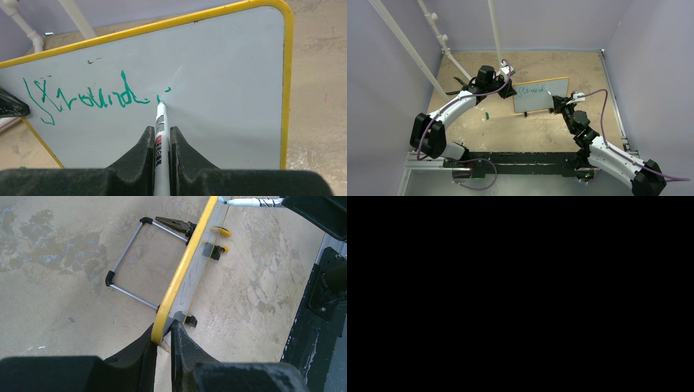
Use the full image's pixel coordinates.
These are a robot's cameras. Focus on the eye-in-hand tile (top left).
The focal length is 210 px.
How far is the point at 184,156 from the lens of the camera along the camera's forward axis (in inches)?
4.07

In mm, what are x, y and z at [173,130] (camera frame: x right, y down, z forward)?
(0, 21, 139)

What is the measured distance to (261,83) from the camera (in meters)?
0.169

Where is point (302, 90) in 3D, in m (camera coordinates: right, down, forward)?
(0.201, -0.011, 0.339)

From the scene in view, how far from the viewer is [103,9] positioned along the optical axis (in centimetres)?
69.5

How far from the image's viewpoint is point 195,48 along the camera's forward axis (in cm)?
16.8

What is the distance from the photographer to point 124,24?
66.3 centimetres

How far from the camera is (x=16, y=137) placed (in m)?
0.475

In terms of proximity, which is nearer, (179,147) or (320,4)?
(179,147)

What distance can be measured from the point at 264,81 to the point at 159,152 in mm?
104

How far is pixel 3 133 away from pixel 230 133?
0.559m

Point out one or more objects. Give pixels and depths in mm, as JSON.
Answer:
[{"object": "white marker", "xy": [161, 120], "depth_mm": 161}, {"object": "whiteboard", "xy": [227, 85], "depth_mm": 177}]

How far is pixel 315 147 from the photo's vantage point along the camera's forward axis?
280 mm

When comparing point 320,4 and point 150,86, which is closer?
point 150,86

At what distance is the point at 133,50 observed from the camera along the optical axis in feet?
0.591

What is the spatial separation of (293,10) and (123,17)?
48.2 cm

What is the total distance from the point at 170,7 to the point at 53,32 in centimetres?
49.6

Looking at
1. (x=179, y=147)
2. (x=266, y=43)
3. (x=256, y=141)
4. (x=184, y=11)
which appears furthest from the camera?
(x=184, y=11)
